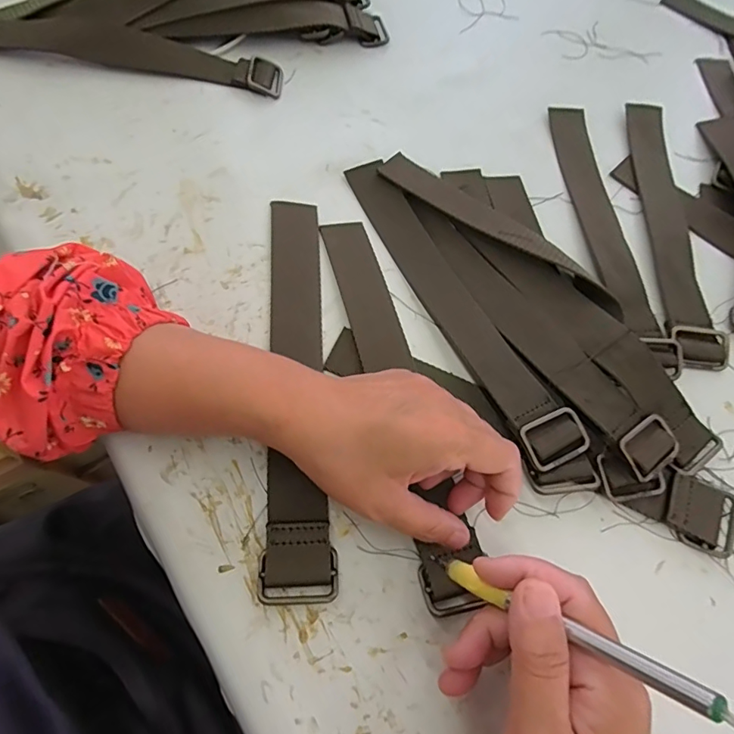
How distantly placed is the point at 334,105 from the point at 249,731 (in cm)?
45.5

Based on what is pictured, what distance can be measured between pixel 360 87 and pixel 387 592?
42.4cm

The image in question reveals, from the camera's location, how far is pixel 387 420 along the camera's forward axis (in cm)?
24.2

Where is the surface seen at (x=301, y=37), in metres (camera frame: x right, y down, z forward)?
(-0.062, -0.312, 0.454)

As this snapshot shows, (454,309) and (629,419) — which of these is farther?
(454,309)

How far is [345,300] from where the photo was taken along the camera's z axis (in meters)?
0.345

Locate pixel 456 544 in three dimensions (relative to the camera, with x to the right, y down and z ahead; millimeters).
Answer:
(50, 99, 269)

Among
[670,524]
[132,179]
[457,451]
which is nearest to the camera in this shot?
[457,451]

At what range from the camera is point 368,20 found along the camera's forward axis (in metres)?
0.472

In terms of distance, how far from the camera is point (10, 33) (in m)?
0.400

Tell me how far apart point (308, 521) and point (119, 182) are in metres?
0.282

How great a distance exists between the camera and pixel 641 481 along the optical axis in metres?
0.295

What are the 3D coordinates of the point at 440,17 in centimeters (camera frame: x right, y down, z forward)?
(7.7, -36.5, 50.0)

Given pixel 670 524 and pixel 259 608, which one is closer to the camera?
pixel 259 608

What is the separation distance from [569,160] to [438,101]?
0.430 feet

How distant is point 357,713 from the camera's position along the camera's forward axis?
0.804 ft

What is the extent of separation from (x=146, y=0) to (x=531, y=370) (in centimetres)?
44.4

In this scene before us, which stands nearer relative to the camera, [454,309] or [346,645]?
[346,645]

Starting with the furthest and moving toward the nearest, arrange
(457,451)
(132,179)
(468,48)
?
(468,48)
(132,179)
(457,451)

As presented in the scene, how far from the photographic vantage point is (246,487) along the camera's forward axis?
0.936 feet

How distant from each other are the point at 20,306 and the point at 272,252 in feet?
0.523

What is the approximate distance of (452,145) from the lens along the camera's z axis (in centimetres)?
42.0

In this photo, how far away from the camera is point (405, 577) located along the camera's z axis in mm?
276
